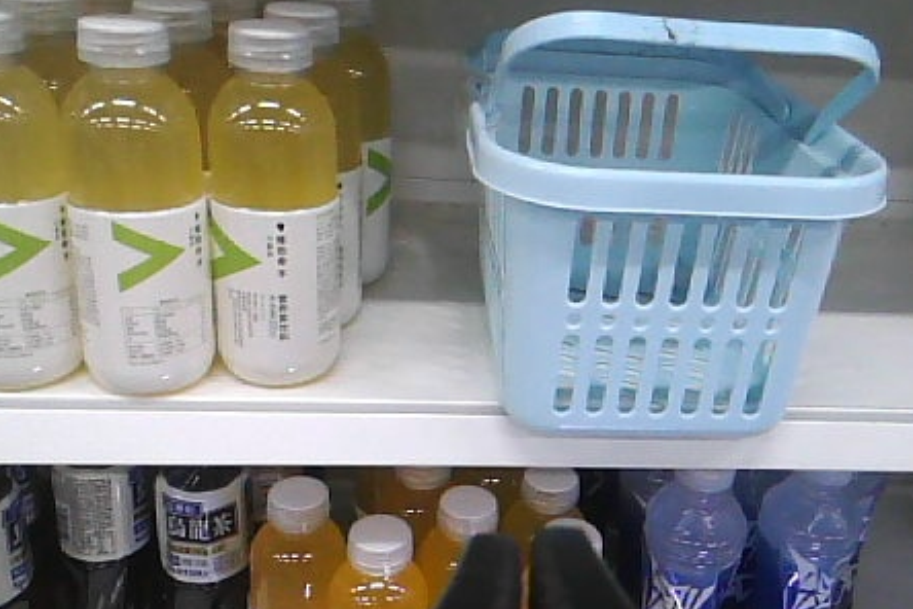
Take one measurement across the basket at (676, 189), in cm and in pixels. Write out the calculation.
Real size ≈ 21.0 cm
Edges: (670, 437), (681, 19)
Apparent size = √((681 − 670)² + (437 − 19)²) = 418 px
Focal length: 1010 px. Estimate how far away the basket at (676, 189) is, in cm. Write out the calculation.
Depth = focal length × real size ÷ apparent size = 1010 × 21.0 ÷ 418 = 50.7 cm
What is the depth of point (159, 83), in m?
0.476
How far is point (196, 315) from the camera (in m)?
0.520
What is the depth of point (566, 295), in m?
0.480
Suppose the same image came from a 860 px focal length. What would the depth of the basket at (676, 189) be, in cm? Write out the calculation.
Depth = focal length × real size ÷ apparent size = 860 × 21.0 ÷ 418 = 43.2 cm
